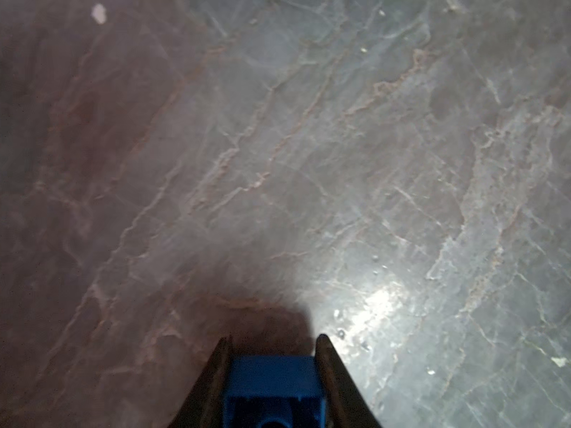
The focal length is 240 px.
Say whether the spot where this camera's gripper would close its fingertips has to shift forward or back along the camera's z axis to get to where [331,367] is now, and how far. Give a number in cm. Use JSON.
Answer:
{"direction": "back", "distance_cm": 1.8}

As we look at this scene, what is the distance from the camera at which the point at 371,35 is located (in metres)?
0.11

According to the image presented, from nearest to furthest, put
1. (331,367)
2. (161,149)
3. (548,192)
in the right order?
(331,367) < (161,149) < (548,192)

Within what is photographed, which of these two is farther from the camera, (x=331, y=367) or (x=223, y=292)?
(x=223, y=292)

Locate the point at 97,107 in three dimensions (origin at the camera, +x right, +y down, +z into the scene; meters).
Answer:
(-0.077, -0.040, 0.093)

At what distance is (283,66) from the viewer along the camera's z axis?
4.08 inches

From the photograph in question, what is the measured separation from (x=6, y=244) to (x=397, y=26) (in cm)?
18.4

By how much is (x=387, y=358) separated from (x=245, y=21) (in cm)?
14.9

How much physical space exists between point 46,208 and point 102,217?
2.2 cm

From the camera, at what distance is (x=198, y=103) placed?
99mm

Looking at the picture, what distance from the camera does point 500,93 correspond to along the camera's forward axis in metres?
0.12

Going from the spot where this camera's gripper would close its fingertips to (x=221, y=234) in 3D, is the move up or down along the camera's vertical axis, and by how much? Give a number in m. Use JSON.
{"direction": "up", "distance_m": 0.042}

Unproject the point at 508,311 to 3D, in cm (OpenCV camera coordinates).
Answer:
(10.0, 4.1, 11.5)

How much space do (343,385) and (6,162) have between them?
0.469 feet

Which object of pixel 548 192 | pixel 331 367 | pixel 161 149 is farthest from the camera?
pixel 548 192

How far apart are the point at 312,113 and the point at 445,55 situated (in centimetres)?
6.7

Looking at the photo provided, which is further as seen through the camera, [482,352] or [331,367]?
[482,352]

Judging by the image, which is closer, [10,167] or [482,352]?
[10,167]

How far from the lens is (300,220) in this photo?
104 millimetres

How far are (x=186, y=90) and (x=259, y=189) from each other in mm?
49

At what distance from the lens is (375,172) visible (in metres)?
0.11

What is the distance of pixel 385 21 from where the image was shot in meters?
0.11

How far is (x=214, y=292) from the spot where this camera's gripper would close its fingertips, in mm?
31

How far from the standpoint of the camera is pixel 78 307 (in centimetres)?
9.2

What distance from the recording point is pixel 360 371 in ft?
0.35

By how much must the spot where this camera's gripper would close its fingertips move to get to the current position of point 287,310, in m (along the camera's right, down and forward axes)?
(0.007, -0.012, 0.008)

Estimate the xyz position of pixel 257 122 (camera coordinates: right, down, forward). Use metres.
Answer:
(-0.012, -0.036, 0.102)
